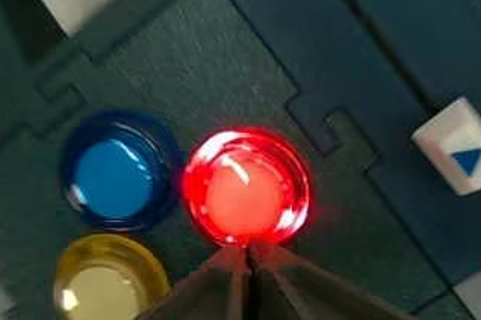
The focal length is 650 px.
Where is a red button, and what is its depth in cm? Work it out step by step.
Location: (247, 189)
Endpoints: (184, 191), (307, 181)
Size in pixels = sqrt((307 - 184)^2 + (191 - 181)^2) = 123 px
Physical size ≈ 3.1 cm
Depth = focal length * physical size / size in pixels = 650 * 3.1 / 123 = 16.4 cm
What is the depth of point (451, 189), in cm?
15.8
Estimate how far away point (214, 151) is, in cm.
16.3
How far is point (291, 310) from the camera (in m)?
0.099
